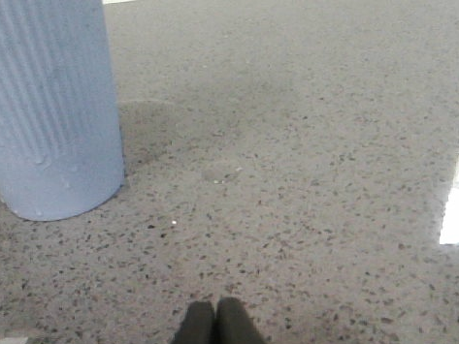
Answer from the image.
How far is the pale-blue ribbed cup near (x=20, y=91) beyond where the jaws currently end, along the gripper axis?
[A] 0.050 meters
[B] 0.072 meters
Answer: [B]
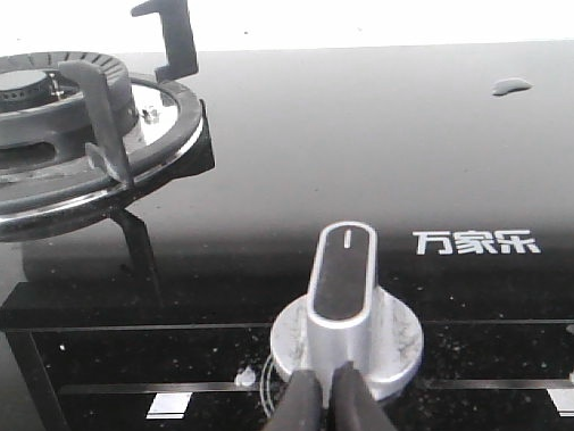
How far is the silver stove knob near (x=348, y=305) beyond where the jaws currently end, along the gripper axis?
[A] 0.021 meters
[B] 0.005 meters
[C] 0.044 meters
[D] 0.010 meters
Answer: [A]
